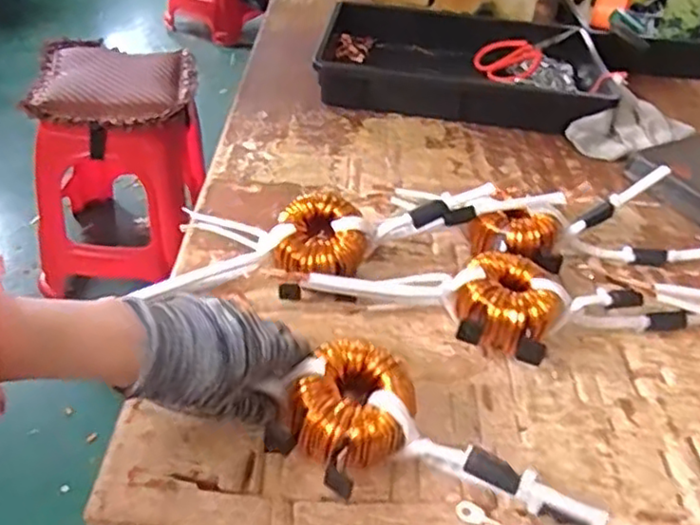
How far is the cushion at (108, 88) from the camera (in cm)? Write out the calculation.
Edge pixels: (33, 81), (195, 91)
Actual size ≈ 34.7 cm
Size in pixels = sqrt((195 - 33)^2 + (91 - 81)^2) = 162 px
Focal length ≈ 660 px
Distance from the camera = focal length * actual size / size in pixels = 660 * 34.7 / 162 = 141.4 cm
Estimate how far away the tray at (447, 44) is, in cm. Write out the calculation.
Edge pixels: (312, 59), (617, 98)
Actual size ≈ 42.8 cm
Size in pixels = sqrt((617 - 312)^2 + (98 - 59)^2) = 307 px
Distance from the camera = focal length * actual size / size in pixels = 660 * 42.8 / 307 = 92.0 cm
